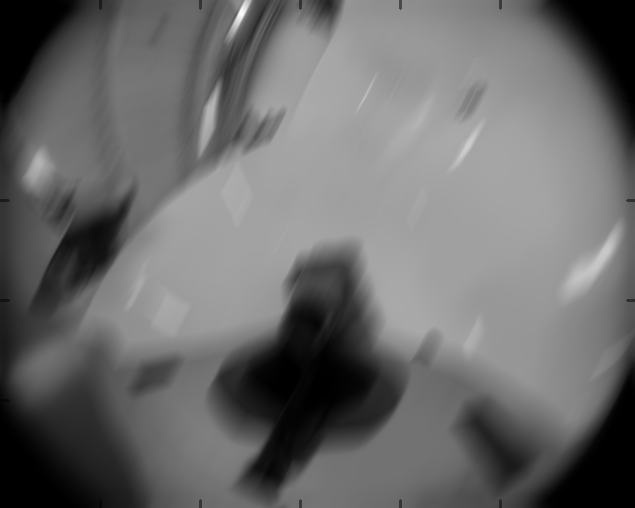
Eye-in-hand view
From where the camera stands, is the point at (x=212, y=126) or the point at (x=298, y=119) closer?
the point at (x=298, y=119)
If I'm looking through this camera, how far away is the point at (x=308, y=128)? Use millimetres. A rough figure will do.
~740 mm
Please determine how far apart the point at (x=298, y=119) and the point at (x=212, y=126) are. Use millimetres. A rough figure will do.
~3677 mm
